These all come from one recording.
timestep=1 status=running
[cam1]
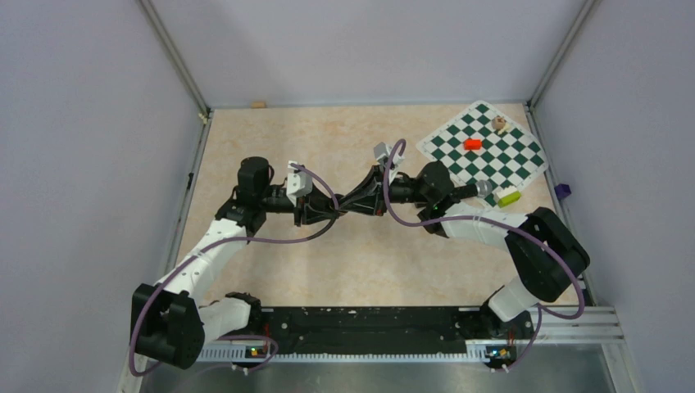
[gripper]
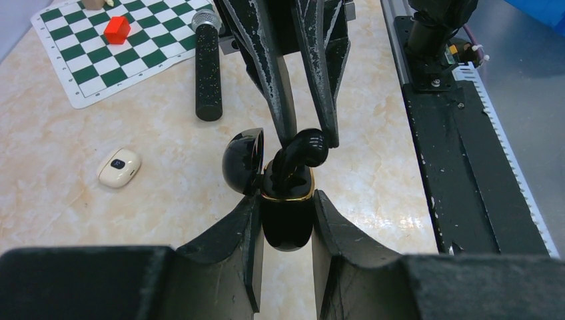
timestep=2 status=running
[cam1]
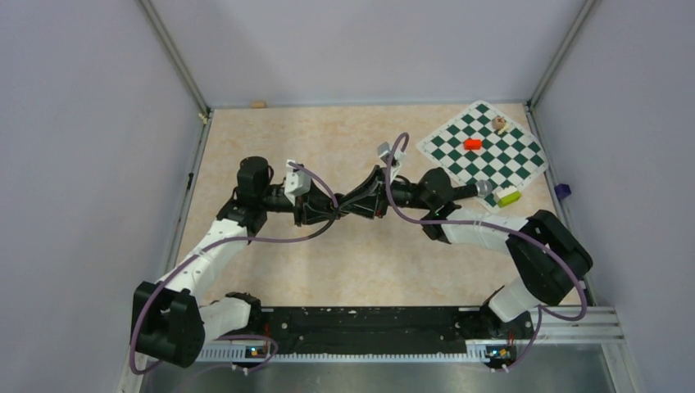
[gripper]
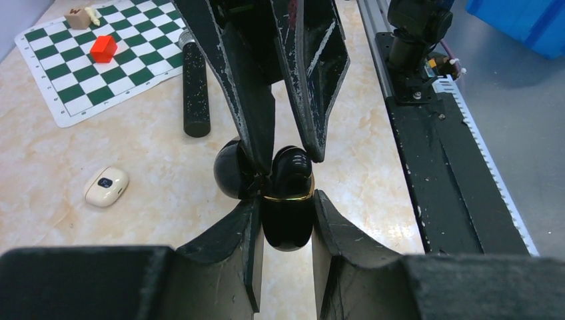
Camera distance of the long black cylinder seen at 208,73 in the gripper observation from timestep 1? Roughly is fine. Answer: 18 in.
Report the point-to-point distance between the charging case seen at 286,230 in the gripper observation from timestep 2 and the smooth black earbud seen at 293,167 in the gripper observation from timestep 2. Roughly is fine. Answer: 1 in.
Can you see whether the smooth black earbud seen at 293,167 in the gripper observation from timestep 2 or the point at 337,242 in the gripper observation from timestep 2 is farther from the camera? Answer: The smooth black earbud seen at 293,167 in the gripper observation from timestep 2.
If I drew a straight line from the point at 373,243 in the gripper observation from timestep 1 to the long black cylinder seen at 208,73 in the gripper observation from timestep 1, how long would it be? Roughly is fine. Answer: 17 in.
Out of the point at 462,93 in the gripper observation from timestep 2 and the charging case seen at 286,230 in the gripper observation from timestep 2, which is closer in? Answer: The charging case seen at 286,230 in the gripper observation from timestep 2.
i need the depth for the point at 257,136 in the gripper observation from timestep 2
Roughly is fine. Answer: 5 in.
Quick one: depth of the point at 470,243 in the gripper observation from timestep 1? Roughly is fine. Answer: 13 in.
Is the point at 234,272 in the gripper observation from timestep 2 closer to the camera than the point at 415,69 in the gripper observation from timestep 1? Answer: Yes.
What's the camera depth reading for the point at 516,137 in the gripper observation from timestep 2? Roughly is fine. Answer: 17 in.
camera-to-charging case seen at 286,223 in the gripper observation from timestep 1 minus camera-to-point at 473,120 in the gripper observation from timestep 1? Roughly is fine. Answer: -12 in.
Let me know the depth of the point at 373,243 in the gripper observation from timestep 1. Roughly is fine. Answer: 3 in.
